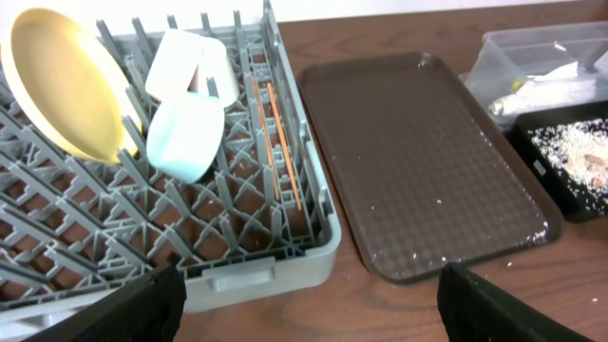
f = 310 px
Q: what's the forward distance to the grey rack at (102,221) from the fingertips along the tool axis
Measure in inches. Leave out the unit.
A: 9.3
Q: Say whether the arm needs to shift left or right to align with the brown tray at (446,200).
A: right
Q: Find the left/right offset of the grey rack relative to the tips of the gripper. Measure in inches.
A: left by 9.8
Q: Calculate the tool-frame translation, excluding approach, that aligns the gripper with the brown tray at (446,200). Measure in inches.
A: right by 7.9; down by 6.2
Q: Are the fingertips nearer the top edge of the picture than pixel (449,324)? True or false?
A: True.
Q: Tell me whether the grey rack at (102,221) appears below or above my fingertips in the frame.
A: Above.
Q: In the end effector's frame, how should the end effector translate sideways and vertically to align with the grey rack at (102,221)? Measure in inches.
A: left by 9.8; down by 5.8
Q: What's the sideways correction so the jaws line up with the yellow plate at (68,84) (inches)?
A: left by 11.1
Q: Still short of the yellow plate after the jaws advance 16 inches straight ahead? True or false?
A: False.
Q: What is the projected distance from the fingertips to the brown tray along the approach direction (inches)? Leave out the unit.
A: 12.0
